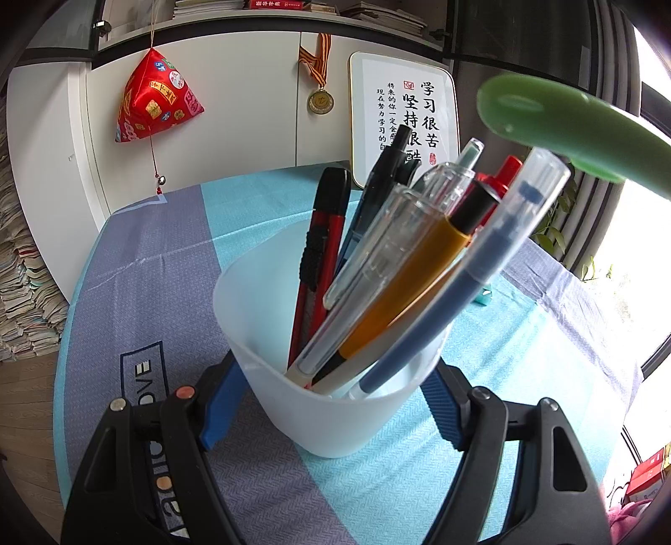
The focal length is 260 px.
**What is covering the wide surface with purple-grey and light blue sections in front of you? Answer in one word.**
Tablecloth

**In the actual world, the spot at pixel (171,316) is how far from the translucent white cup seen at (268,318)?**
11.6 cm.

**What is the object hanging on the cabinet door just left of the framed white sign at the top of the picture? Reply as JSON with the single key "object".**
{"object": "medal"}

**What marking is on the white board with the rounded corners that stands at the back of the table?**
It has Chinese characters written on it, mostly in black.

